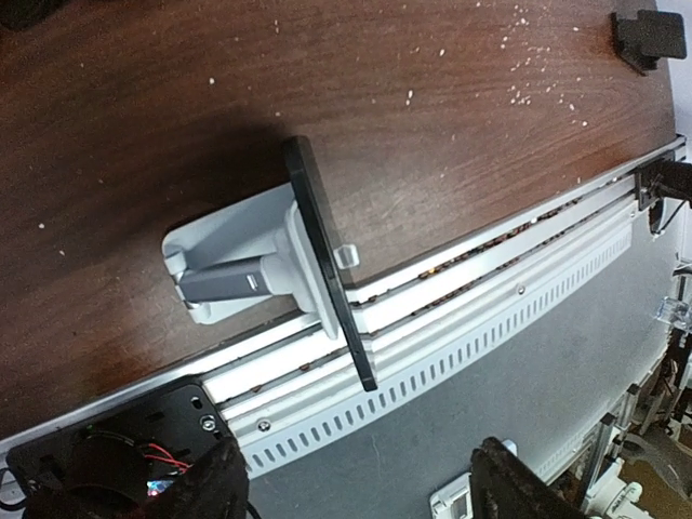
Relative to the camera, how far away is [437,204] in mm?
285

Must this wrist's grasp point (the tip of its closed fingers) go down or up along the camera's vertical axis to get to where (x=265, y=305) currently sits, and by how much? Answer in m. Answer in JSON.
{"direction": "up", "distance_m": 0.029}

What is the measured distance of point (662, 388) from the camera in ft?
3.97

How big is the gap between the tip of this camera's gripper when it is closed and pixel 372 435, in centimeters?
24.5

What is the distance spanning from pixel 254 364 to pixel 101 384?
118 mm

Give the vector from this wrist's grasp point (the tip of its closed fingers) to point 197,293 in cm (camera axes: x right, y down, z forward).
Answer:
(-9.1, -4.0, 10.0)

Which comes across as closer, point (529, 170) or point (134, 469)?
point (134, 469)

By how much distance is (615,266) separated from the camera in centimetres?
44.1

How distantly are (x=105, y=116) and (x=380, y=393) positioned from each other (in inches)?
11.69

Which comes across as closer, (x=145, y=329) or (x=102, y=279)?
(x=102, y=279)

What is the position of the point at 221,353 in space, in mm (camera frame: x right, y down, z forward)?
(-95, 58, 240)

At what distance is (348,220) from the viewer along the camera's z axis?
0.841ft

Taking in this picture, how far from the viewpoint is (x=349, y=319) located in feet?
0.55

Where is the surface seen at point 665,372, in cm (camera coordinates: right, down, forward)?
(157.5, 51.7, 133.9)

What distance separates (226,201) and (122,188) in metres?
0.07

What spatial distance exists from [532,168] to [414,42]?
0.557ft

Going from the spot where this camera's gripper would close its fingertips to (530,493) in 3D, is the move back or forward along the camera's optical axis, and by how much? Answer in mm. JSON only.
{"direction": "back", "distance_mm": 32}

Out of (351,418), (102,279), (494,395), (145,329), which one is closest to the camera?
(102,279)

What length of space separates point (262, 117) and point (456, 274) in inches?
8.02

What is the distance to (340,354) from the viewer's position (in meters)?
0.28

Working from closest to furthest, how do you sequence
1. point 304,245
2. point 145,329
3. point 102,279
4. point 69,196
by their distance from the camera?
point 304,245
point 69,196
point 102,279
point 145,329

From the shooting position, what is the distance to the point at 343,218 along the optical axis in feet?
0.83

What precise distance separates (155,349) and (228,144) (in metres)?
0.15

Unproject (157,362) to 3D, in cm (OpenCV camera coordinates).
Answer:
(-13.8, 6.4, 22.3)

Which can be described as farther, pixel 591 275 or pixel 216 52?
pixel 591 275

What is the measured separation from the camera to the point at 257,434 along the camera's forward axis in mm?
266

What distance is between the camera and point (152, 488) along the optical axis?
0.765ft
